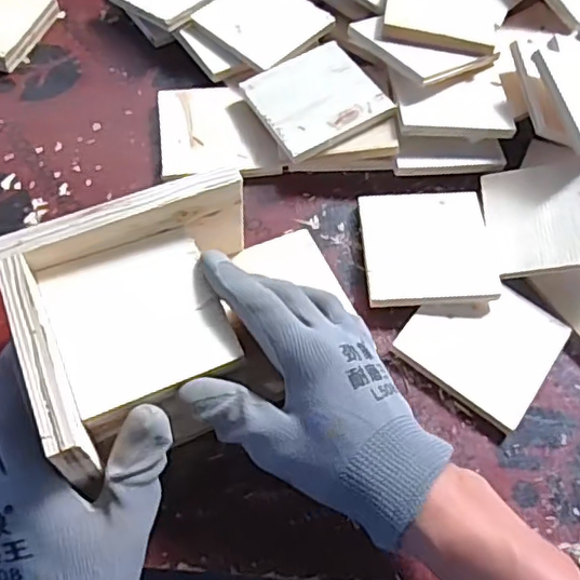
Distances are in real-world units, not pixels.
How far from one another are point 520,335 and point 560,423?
0.061 metres

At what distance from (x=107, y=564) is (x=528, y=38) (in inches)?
20.62

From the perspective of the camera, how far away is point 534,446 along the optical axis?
0.403 meters

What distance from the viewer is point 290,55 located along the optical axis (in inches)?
20.15

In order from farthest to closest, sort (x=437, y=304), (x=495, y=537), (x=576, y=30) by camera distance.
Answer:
(x=576, y=30) → (x=437, y=304) → (x=495, y=537)

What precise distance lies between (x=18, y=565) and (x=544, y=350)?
33.1 centimetres

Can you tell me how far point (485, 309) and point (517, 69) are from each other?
20.5 cm

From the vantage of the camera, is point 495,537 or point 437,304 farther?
point 437,304

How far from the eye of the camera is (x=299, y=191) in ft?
1.586

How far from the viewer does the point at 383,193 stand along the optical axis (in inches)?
18.98

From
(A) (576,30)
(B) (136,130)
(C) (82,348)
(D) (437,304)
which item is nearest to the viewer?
(C) (82,348)

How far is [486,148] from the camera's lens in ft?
1.590

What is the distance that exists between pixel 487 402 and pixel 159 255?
0.226 metres

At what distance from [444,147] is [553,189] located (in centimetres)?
8.5

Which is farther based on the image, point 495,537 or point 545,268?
point 545,268

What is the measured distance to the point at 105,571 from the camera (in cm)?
31.6

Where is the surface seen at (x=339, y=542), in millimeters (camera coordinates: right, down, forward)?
(28, 143, 370)

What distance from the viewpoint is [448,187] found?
0.492 metres

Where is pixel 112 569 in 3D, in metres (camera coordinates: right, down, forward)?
(-0.086, 0.136, 0.319)

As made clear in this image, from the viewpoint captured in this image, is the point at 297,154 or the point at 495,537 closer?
the point at 495,537

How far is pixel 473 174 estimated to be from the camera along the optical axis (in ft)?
1.603

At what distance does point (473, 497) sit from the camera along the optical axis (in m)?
0.318

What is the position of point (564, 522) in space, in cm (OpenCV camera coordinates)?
(16.3, 13.7, 38.3)
